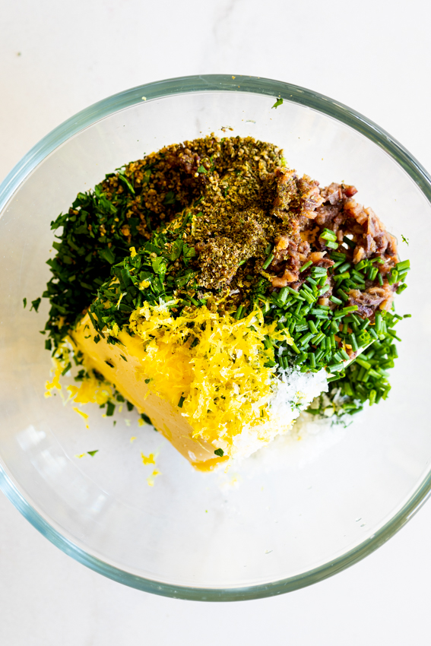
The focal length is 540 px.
Query: Please tell me the depth of the pale yellow butter block at pixel 142,392 as seen from the camera. Answer in centimeters.
Result: Roughly 19.4 cm.
